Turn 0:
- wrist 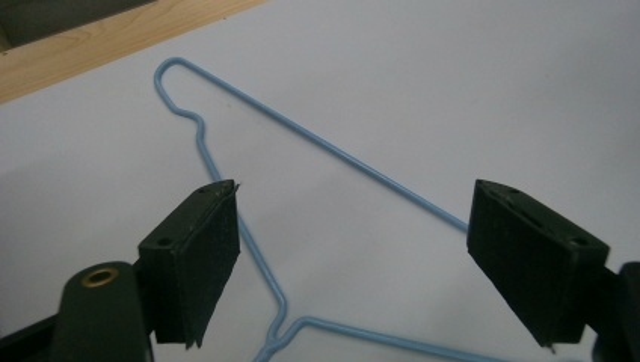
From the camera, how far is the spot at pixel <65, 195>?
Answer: Approx. 7.9 inches
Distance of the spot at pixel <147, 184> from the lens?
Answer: Approx. 8.1 inches
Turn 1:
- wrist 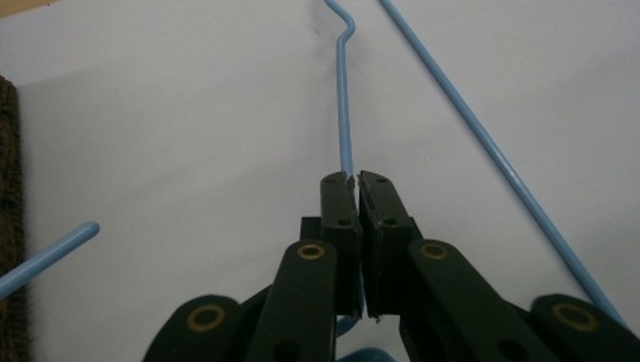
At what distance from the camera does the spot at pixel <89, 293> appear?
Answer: Approx. 5.5 inches
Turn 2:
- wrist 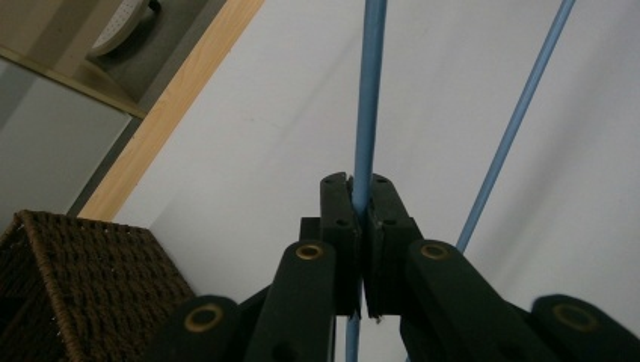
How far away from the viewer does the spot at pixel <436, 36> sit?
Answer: Approx. 11.1 inches
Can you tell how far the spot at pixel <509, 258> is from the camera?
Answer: Approx. 8.6 inches
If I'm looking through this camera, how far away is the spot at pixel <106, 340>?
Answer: Approx. 8.4 inches
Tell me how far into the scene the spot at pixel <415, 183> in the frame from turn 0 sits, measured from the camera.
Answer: Approx. 8.5 inches
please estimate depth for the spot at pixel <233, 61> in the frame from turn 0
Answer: Approx. 10.6 inches
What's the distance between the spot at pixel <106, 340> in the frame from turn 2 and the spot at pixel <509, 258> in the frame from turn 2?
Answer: Approx. 10.7 inches
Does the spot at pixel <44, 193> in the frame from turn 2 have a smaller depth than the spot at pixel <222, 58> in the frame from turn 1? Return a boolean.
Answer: False
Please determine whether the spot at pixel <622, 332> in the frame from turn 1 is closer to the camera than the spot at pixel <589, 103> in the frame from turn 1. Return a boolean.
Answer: True
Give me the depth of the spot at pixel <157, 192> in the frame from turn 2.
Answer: Approx. 15.1 inches
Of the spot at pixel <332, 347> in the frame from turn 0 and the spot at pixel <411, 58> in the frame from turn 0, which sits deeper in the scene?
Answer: The spot at pixel <411, 58> in the frame from turn 0
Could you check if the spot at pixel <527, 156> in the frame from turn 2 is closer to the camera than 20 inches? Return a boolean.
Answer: True
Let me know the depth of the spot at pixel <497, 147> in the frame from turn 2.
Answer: Approx. 9.4 inches
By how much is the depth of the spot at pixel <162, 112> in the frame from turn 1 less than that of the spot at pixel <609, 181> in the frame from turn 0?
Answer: 1.9 inches
